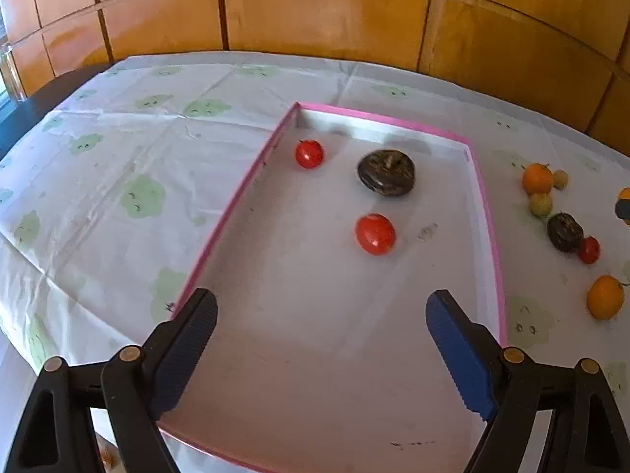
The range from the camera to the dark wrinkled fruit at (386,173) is 24 cm.
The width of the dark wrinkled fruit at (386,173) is 5 cm.
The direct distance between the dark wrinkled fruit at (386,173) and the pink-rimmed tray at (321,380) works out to 16 cm.
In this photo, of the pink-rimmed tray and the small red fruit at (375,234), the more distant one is the small red fruit.
